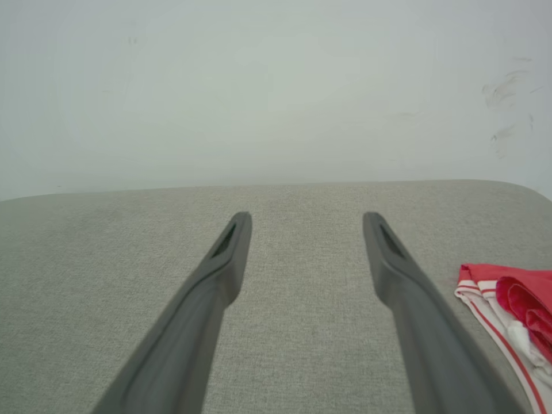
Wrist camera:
Q1. distance from camera to point x=35, y=138? Give it in inches. No need to be exact. Answer in JSON.
A1. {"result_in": 30}

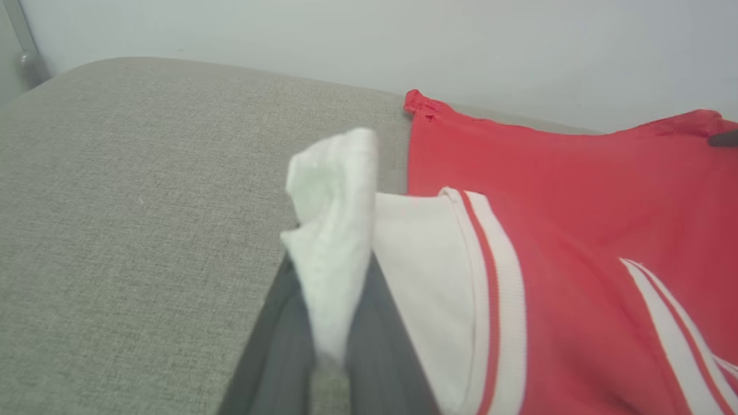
Q2. distance from camera to point x=189, y=384? Give it in inches. No need to be exact. Answer in JSON.
A2. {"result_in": 6}

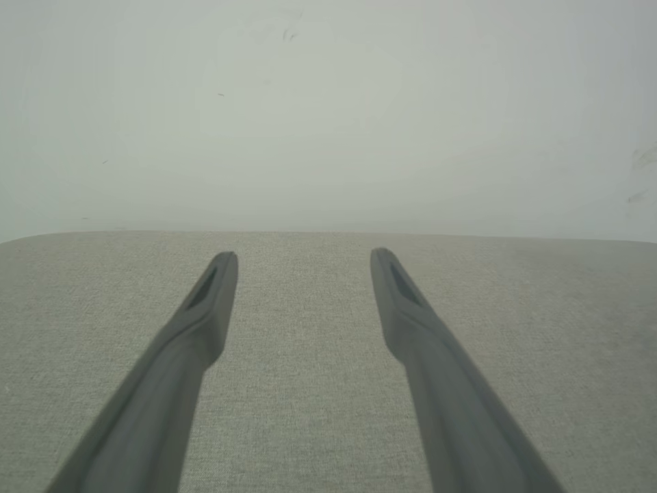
Q3. distance from camera to point x=209, y=283? Give it in inches. No need to be exact. Answer in JSON.
A3. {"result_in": 3}

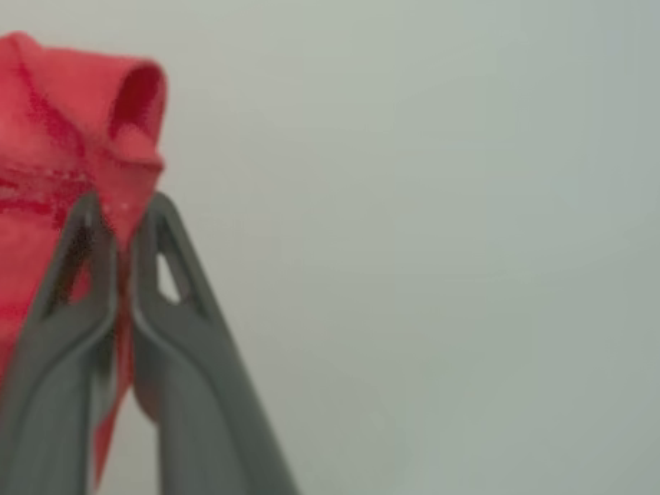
Q4. distance from camera to point x=267, y=198? Give it in inches. No need to be exact. Answer in JSON.
A4. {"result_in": 11}

